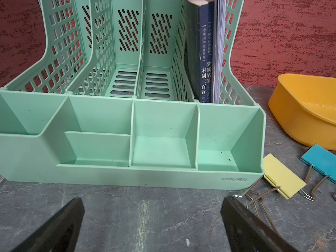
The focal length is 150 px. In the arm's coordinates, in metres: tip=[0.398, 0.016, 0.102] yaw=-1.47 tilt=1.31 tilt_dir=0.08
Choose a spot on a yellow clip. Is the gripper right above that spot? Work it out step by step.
Yellow clip: at (283, 179)
Going straight down, the gripper lands at: (146, 239)
Offset right in the image ≈ 0.183 m
Offset up in the image ≈ 0.060 m
Image right, in the arm's axes = (cos(yaw), sin(yaw)) = (cos(-1.47), sin(-1.47)) = (0.101, -0.995)
Image up, in the arm's axes = (-sin(yaw), cos(yaw)) = (0.995, 0.101)
Move = offset right * image right + offset up * image up = 0.183 * (0.101, -0.995) + 0.060 * (0.995, 0.101) = (0.078, -0.176) m
Goal = tip + move = (0.398, 0.016) + (0.078, -0.176) = (0.476, -0.160) m
Length of the move = sqrt(0.078^2 + (-0.176)^2) = 0.193 m
Lined up (within 0.02 m)? 0.193 >= 0.02, so no
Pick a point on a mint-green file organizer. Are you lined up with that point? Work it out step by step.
Mint-green file organizer: at (104, 172)
Going straight down, the gripper lands at: (146, 239)
Offset right in the image ≈ -0.053 m
Offset up in the image ≈ 0.054 m
Image right, in the arm's axes = (cos(yaw), sin(yaw)) = (cos(-1.47), sin(-1.47)) = (0.101, -0.995)
Image up, in the arm's axes = (-sin(yaw), cos(yaw)) = (0.995, 0.101)
Move = offset right * image right + offset up * image up = -0.053 * (0.101, -0.995) + 0.054 * (0.995, 0.101) = (0.048, 0.058) m
Goal = tip + move = (0.398, 0.016) + (0.048, 0.058) = (0.446, 0.074) m
Length of the move = sqrt(0.048^2 + 0.058^2) = 0.075 m
Lined up (within 0.02 m)? 0.075 >= 0.02, so no
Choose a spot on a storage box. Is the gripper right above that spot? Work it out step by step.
Storage box: at (305, 118)
Going straight down, the gripper lands at: (146, 239)
Offset right in the image ≈ 0.263 m
Offset up in the image ≈ 0.148 m
Image right, in the arm's axes = (cos(yaw), sin(yaw)) = (cos(-1.47), sin(-1.47)) = (0.101, -0.995)
Image up, in the arm's axes = (-sin(yaw), cos(yaw)) = (0.995, 0.101)
Move = offset right * image right + offset up * image up = 0.263 * (0.101, -0.995) + 0.148 * (0.995, 0.101) = (0.174, -0.247) m
Goal = tip + move = (0.398, 0.016) + (0.174, -0.247) = (0.572, -0.231) m
Length of the move = sqrt(0.174^2 + (-0.247)^2) = 0.302 m
Lined up (within 0.02 m)? 0.302 >= 0.02, so no
